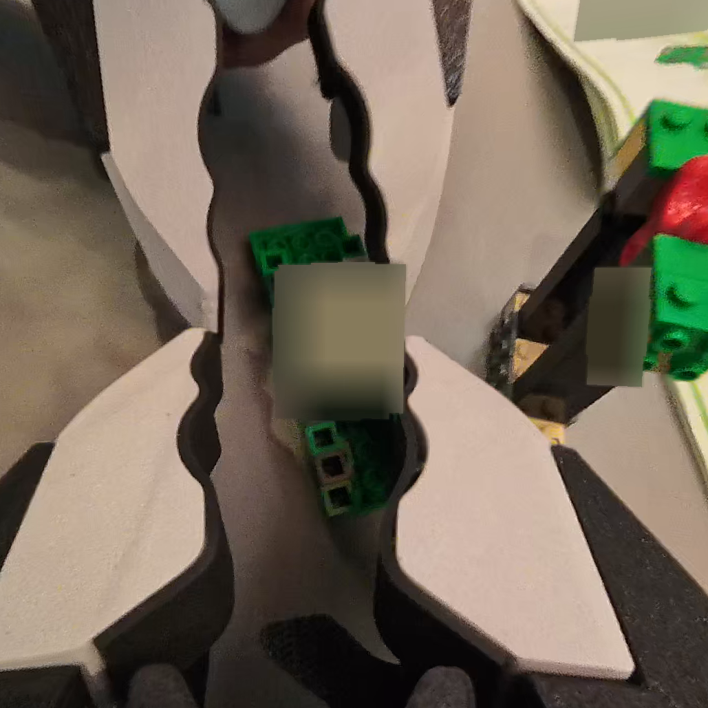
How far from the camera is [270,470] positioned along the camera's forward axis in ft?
0.506

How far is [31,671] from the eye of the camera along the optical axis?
5.5 cm

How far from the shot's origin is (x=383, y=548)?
0.074m

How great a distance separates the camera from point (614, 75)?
0.717ft

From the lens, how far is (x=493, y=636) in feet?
0.210

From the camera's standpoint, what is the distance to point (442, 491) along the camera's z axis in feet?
0.276

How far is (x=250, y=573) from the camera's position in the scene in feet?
0.463

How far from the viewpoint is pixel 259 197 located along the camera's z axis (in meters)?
0.197

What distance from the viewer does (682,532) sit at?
162 mm
